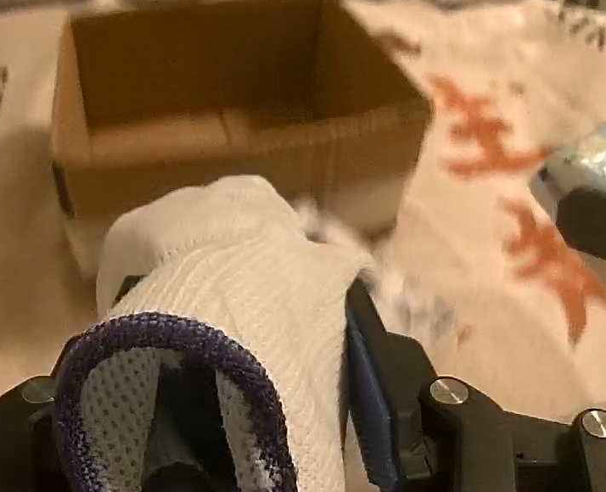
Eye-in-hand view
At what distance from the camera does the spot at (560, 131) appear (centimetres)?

47.9

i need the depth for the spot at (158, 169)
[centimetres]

24.6

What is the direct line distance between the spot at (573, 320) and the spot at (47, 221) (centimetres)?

35.9

